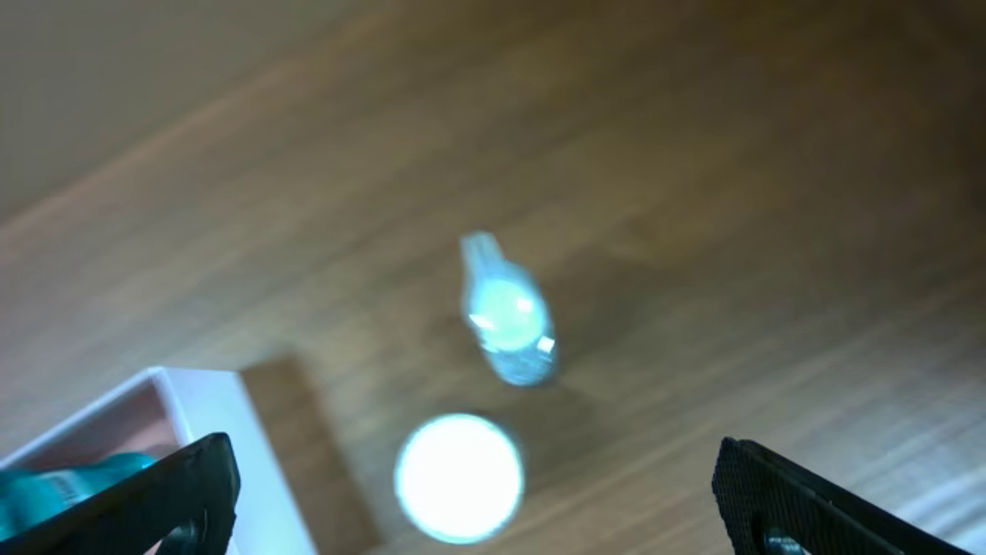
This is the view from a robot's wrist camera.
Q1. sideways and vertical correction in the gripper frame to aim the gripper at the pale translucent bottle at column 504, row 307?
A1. right by 0.007 m, down by 0.050 m

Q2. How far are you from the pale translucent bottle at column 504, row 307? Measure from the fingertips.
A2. 0.164 m

